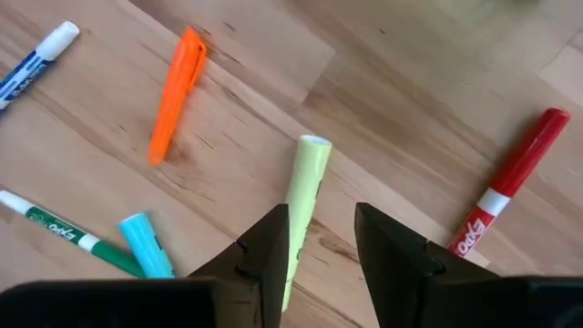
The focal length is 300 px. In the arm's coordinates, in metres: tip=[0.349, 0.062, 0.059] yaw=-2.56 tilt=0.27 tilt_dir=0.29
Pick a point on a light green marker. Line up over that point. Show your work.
Light green marker: at (303, 197)
Spot straight below the gripper: (344, 163)
Gap right in the picture ≈ -0.021 m
Gap up in the picture ≈ -0.017 m
Picture right, in the arm's axes = (cos(yaw), sin(yaw)) = (cos(-2.56), sin(-2.56)) = (-0.836, -0.549)
Picture up, in the arm's axes = (-sin(yaw), cos(yaw)) = (0.549, -0.836)
Move = gap right × picture right + gap up × picture up = -0.021 × (-0.836, -0.549) + (-0.017) × (0.549, -0.836) = (0.008, 0.026) m
Target = tip + move = (0.349, 0.062) + (0.008, 0.026) = (0.357, 0.088) m
Distance to move = √(0.008² + 0.026²) = 0.027 m
Lined up before moving (within 0.02 m)? 0.027 ≥ 0.02, so no
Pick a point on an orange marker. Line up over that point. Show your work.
Orange marker: at (176, 93)
Spot straight below the gripper: (344, 163)
Gap right in the picture ≈ -0.099 m
Gap up in the picture ≈ 0.040 m
Picture right, in the arm's axes = (cos(yaw), sin(yaw)) = (cos(-2.56), sin(-2.56)) = (-0.836, -0.549)
Picture up, in the arm's axes = (-sin(yaw), cos(yaw)) = (0.549, -0.836)
Move = gap right × picture right + gap up × picture up = -0.099 × (-0.836, -0.549) + 0.040 × (0.549, -0.836) = (0.105, 0.021) m
Target = tip + move = (0.349, 0.062) + (0.105, 0.021) = (0.454, 0.083) m
Distance to move = √(0.105² + 0.021²) = 0.107 m
Lined up before moving (within 0.02 m)? 0.107 ≥ 0.02, so no
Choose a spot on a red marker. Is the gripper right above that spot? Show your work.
Red marker: at (512, 180)
Spot straight below the gripper: (344, 163)
Gap right in the picture ≈ 0.086 m
Gap up in the picture ≈ -0.002 m
Picture right, in the arm's axes = (cos(yaw), sin(yaw)) = (cos(-2.56), sin(-2.56)) = (-0.836, -0.549)
Picture up, in the arm's axes = (-sin(yaw), cos(yaw)) = (0.549, -0.836)
Move = gap right × picture right + gap up × picture up = 0.086 × (-0.836, -0.549) + (-0.002) × (0.549, -0.836) = (-0.073, -0.046) m
Target = tip + move = (0.349, 0.062) + (-0.073, -0.046) = (0.276, 0.016) m
Distance to move = √((-0.073)² + (-0.046)²) = 0.086 m
Lined up (within 0.02 m)? 0.086 ≥ 0.02, so no
